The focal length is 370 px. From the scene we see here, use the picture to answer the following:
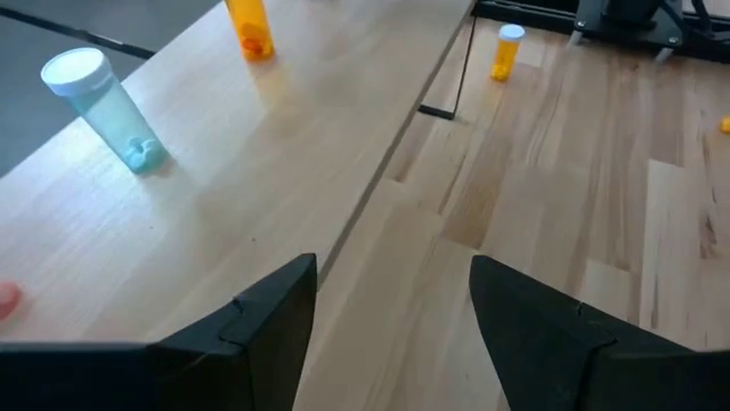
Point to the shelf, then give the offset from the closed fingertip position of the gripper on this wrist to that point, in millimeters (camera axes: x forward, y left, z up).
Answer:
(228, 206), offset (82, 82, 20)

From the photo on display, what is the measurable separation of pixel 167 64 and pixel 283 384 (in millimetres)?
265

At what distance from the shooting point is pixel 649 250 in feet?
1.064

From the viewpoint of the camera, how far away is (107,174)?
0.206 m

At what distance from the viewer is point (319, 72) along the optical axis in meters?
0.248

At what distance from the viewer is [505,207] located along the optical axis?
35.7cm

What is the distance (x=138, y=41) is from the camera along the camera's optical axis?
6.594ft

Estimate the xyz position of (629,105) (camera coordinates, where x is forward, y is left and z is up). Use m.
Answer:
(0.424, -0.304, 0.120)

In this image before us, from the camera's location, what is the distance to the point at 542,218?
1.140 feet

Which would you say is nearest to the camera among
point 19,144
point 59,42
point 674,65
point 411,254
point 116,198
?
point 116,198

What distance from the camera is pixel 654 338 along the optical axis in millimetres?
63

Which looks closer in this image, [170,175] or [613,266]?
[170,175]

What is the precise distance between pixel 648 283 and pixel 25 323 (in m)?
0.413

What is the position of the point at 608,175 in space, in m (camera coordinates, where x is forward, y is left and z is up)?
(0.372, -0.245, 0.034)

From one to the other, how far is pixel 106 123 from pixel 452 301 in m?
0.265

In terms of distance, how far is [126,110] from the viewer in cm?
18.3

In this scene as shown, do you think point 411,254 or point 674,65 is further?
point 674,65

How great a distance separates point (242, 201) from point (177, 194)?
3.7cm
